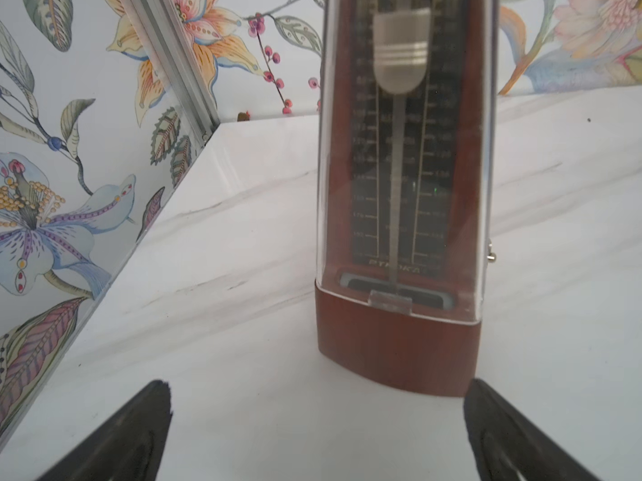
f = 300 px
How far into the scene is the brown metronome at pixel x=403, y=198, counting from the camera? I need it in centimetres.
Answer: Around 12 cm.
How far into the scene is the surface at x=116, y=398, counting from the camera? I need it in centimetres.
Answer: Around 21 cm.
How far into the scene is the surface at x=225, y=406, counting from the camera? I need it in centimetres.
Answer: Around 19 cm.
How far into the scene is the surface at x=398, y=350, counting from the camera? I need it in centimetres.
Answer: Around 16 cm.
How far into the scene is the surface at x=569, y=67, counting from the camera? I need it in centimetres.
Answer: Around 36 cm.
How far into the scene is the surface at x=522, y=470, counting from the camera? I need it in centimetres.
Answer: Around 7 cm.
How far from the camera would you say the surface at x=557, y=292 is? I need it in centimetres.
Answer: Around 20 cm.
